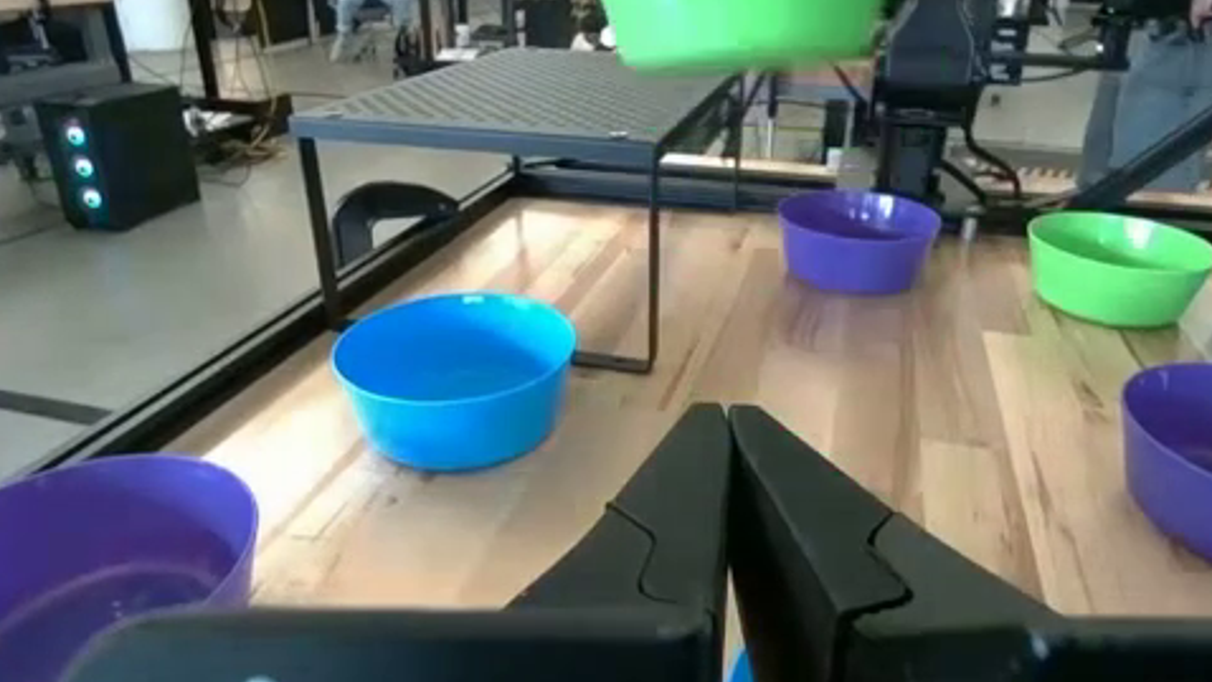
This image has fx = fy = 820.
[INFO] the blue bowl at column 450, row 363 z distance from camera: 460 millimeters
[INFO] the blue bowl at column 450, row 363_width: 107 millimeters
